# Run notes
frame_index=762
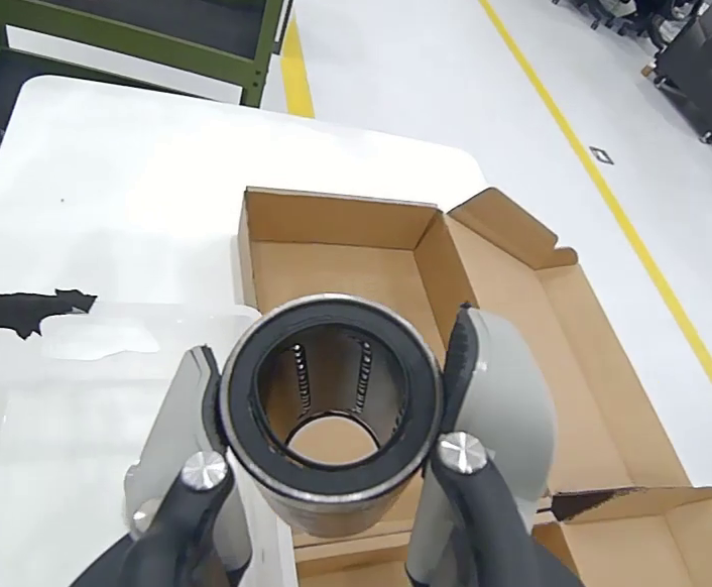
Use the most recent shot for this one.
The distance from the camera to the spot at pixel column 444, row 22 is 2.632 metres.
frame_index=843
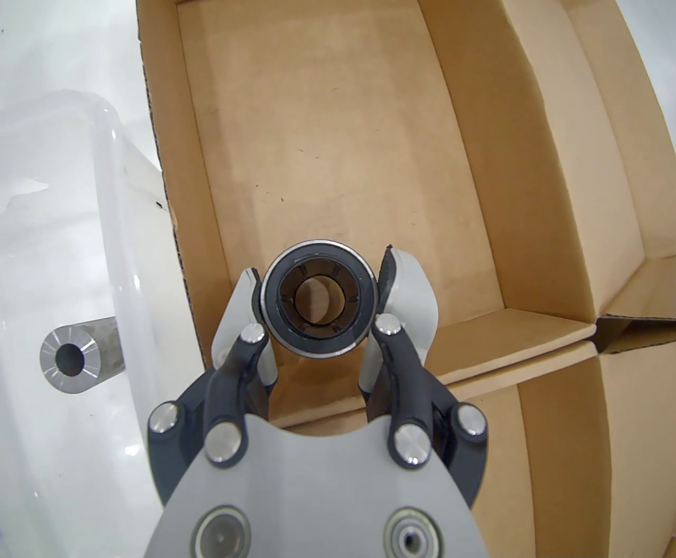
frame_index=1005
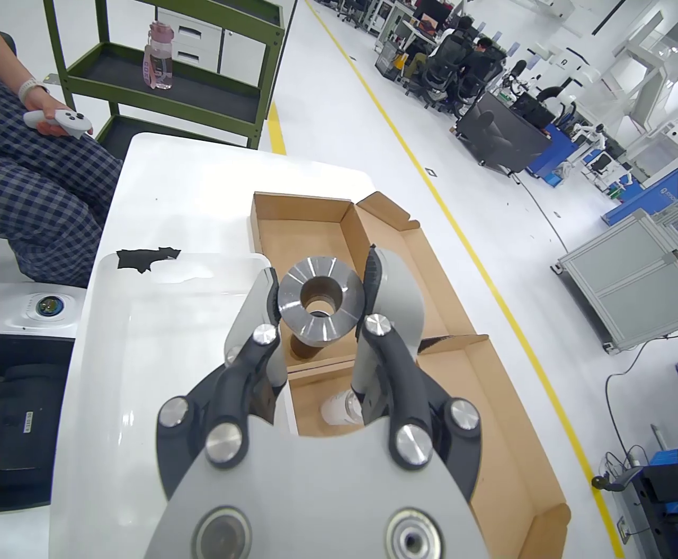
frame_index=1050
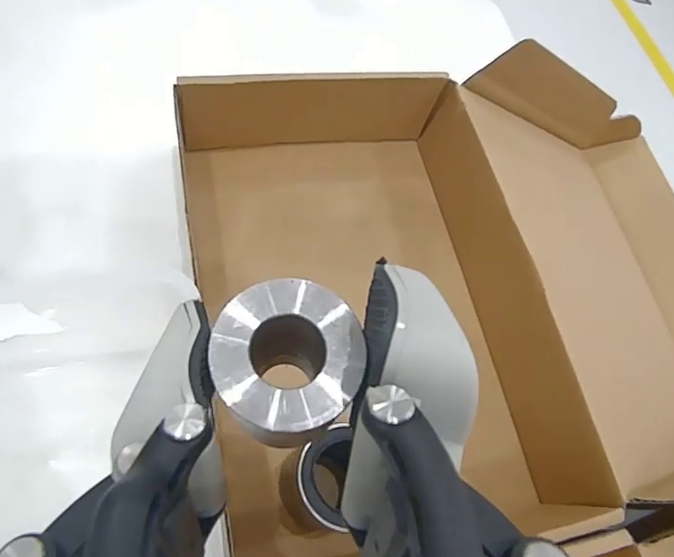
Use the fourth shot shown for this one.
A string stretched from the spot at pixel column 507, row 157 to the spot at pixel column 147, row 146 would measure 0.277 metres.
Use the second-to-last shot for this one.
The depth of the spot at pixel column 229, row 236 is 0.471 metres.
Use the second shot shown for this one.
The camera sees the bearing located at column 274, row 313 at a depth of 0.107 metres.
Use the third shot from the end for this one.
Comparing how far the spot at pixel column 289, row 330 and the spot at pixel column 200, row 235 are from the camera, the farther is the spot at pixel column 200, row 235.
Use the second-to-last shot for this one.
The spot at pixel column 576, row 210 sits 3.675 metres from the camera.
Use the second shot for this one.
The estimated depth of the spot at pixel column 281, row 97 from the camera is 0.188 metres.
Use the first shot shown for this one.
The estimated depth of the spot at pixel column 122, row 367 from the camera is 0.366 metres.
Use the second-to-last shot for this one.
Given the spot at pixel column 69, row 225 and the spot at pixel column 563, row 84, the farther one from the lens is the spot at pixel column 563, row 84.
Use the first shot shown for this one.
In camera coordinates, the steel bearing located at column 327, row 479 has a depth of 0.098 metres.
